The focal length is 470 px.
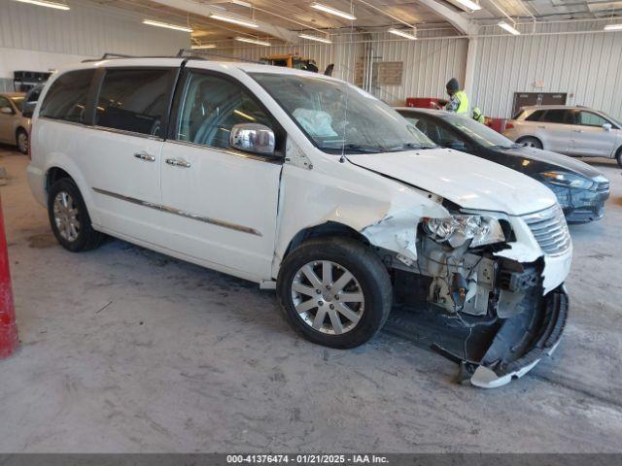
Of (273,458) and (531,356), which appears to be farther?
(531,356)

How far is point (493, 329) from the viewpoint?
10.3 ft

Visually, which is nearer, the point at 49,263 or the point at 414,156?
the point at 414,156

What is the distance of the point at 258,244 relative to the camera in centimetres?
321

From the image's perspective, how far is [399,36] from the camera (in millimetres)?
19828

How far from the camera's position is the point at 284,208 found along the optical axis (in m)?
3.05

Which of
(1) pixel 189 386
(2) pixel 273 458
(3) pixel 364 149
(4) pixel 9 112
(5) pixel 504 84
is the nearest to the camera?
(2) pixel 273 458

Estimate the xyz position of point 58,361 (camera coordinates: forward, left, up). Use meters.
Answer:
(2.77, 1.48, -0.76)

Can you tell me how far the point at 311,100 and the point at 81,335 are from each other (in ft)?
7.37

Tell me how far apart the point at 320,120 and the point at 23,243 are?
357 centimetres

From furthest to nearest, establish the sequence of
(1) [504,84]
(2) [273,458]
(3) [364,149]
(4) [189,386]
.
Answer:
(1) [504,84]
(3) [364,149]
(4) [189,386]
(2) [273,458]

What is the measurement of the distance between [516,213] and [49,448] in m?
2.69

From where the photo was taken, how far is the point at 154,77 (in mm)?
3736

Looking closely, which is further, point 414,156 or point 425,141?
point 425,141

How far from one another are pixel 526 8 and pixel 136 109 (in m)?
15.8

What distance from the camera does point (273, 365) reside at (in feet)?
9.29

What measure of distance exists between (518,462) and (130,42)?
23779 millimetres

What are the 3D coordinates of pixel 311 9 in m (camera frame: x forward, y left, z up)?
(17.75, -0.02, 8.44)

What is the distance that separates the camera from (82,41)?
65.1 feet

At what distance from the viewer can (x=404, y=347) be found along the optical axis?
310 centimetres

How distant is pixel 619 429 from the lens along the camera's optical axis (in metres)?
2.38

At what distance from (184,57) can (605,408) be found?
3.65 m

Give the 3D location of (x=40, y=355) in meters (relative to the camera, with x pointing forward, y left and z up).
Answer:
(2.83, 1.63, -0.74)
